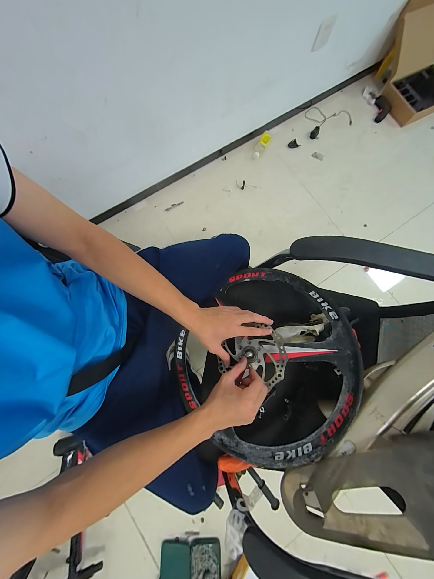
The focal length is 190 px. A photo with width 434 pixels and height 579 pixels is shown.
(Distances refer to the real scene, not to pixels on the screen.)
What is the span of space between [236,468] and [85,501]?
0.956 ft

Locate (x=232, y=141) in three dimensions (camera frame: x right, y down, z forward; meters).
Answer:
(0.089, -0.840, 1.067)

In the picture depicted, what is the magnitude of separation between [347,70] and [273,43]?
0.637m

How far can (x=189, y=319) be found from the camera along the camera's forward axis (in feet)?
1.212

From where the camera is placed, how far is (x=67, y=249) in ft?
0.917

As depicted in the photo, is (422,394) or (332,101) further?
(332,101)

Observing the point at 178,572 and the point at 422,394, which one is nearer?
the point at 422,394

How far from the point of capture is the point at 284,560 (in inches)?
10.26

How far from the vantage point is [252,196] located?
1.059m

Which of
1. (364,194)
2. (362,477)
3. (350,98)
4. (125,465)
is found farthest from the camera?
(350,98)

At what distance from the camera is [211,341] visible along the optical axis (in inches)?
15.11

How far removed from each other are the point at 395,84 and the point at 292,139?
0.680 metres

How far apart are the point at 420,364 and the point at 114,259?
57.0 cm

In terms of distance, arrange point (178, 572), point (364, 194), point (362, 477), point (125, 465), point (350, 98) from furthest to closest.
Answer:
point (350, 98) > point (364, 194) > point (178, 572) > point (362, 477) > point (125, 465)

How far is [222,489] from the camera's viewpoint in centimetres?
79.6

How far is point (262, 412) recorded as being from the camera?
0.445m

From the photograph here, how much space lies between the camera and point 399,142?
1.144 metres

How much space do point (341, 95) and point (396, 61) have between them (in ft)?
1.056

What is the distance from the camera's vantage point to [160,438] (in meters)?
0.306

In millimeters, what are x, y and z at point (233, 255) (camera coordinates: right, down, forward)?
(44, -88, 488)

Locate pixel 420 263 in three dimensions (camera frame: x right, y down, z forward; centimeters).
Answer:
(34.4, -4.3, 31.7)

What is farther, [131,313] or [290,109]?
[290,109]

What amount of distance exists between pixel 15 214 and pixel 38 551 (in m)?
0.383
